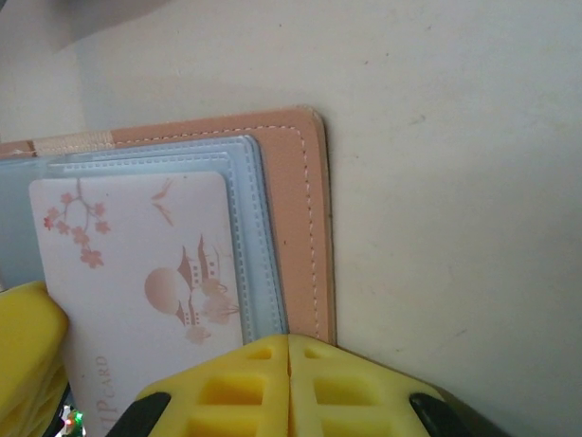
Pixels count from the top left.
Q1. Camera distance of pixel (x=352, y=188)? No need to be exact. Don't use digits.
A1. seventy-three millimetres

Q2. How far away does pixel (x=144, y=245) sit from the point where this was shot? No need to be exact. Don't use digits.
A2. ninety-two millimetres

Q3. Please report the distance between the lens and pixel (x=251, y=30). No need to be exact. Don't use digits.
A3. eighty-five millimetres

